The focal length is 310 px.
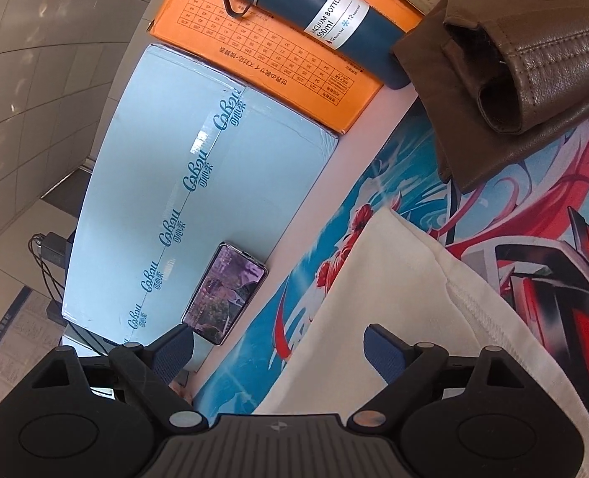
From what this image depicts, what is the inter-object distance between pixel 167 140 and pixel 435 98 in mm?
316

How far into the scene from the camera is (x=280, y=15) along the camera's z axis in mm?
265

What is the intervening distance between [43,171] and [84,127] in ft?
2.948

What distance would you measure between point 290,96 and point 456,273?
308 millimetres

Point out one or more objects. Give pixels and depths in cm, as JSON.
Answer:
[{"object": "phone", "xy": [225, 293], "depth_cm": 43.9}, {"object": "light-blue carton", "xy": [187, 193], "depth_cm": 39.3}, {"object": "orange box", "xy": [287, 67], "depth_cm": 34.1}, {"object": "printed mat", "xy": [539, 226], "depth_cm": 11.0}, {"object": "white garment", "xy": [392, 280], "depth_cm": 16.7}, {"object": "brown leather jacket", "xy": [517, 80], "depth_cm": 8.6}]

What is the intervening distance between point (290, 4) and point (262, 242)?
31.0cm

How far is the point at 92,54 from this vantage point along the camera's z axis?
7.994ft

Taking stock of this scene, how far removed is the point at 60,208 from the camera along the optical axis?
2971 millimetres

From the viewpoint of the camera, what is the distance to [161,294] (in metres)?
0.449

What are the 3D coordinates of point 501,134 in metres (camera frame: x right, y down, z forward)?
(0.105, -0.054, 0.126)

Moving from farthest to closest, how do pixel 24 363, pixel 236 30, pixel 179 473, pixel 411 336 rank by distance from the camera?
pixel 24 363
pixel 236 30
pixel 411 336
pixel 179 473

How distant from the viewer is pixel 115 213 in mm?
387

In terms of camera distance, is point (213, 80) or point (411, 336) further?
point (213, 80)

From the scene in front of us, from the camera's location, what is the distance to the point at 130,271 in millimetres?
427

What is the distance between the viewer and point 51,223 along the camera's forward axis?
2731 millimetres

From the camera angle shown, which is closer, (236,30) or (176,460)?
(176,460)

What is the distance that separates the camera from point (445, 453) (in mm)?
42

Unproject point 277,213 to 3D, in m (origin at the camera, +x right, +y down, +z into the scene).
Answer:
(-0.022, -0.035, 0.426)
